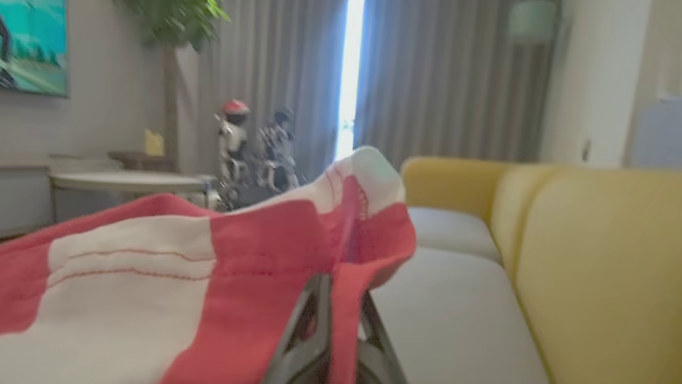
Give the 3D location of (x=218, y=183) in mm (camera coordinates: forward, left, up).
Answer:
(3672, 1038, 67)

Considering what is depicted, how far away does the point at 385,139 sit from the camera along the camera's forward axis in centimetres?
373.1

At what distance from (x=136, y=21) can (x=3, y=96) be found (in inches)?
48.84

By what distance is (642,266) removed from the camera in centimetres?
52.1

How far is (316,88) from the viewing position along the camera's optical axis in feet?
12.75

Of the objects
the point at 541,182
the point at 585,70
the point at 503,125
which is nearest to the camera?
the point at 541,182

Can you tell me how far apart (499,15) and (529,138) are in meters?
0.96

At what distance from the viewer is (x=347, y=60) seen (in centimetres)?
380.4

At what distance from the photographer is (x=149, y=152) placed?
120.69 inches

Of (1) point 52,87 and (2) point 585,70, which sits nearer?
(2) point 585,70

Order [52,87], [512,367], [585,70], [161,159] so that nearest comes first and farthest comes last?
1. [512,367]
2. [585,70]
3. [52,87]
4. [161,159]

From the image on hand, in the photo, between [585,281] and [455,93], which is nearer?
[585,281]

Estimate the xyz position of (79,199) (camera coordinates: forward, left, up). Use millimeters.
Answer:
(2469, 1519, -41)

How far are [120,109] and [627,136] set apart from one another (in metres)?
3.10

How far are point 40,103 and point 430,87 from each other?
2.73 m

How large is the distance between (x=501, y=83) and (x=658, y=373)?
336.6cm

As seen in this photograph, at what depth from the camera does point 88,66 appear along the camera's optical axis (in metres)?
2.92

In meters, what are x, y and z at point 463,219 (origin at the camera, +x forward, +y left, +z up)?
(2.330, -0.656, -0.151)

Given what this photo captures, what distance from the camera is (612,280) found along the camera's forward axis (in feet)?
1.95

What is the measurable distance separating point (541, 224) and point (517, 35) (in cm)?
222.9

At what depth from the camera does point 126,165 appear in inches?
114.67

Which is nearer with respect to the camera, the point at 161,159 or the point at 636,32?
the point at 636,32

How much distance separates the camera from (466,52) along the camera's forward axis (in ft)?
11.66
